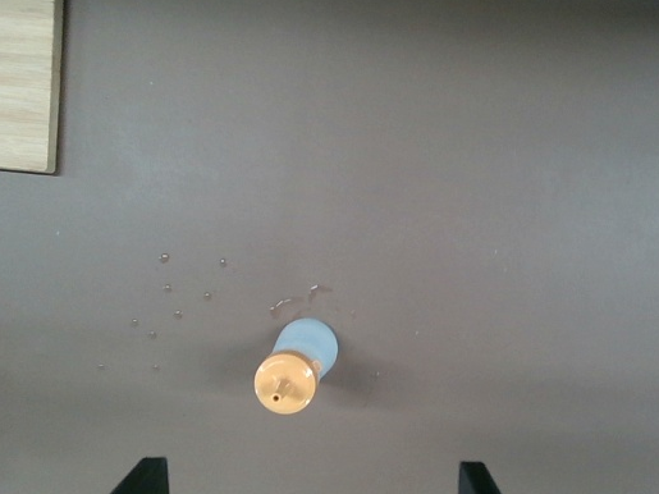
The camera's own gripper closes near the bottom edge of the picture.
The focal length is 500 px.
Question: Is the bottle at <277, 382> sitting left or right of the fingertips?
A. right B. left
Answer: B

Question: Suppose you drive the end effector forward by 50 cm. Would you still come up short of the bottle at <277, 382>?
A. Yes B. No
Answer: B

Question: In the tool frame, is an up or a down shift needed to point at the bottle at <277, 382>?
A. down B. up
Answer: A

